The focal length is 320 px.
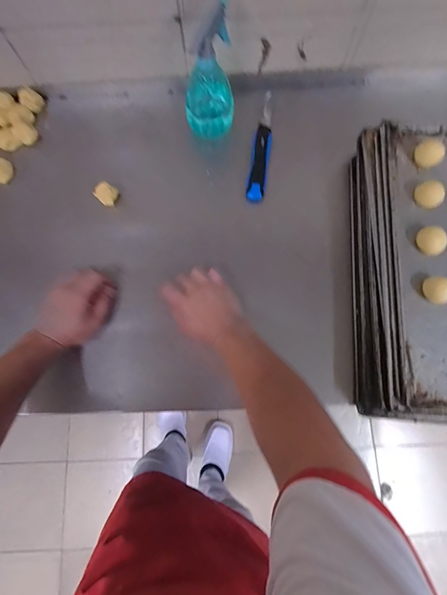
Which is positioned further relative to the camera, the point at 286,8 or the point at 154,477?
the point at 154,477

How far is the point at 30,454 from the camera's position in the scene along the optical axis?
1305 mm

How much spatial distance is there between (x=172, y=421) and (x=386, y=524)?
44.93 inches

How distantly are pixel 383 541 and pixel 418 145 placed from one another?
0.569 metres

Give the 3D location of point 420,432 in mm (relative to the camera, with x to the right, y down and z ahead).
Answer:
(799, 547, 1300)

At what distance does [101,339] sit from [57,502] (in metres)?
1.142

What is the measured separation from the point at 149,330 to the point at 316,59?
589mm

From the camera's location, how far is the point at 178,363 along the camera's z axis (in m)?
0.503

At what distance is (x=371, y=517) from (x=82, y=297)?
0.464 metres

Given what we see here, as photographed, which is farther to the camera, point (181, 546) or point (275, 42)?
point (275, 42)

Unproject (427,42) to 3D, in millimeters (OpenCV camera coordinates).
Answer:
(366, -459, 576)

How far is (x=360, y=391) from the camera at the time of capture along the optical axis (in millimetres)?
483

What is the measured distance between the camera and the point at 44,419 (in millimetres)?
1299

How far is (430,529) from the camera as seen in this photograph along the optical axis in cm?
119.7

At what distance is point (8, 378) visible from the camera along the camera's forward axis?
1.351 feet

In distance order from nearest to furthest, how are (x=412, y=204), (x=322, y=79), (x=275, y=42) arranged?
(x=412, y=204)
(x=275, y=42)
(x=322, y=79)

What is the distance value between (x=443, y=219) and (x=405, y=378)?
26.4cm

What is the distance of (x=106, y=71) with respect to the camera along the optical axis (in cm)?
62.8

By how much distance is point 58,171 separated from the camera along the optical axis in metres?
0.678

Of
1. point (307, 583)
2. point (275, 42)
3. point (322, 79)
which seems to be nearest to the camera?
point (307, 583)

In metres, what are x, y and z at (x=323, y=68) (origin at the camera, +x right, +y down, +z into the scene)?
(0.193, -0.442, 0.620)

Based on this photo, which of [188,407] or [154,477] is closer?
[188,407]

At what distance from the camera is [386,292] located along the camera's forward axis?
1.601ft
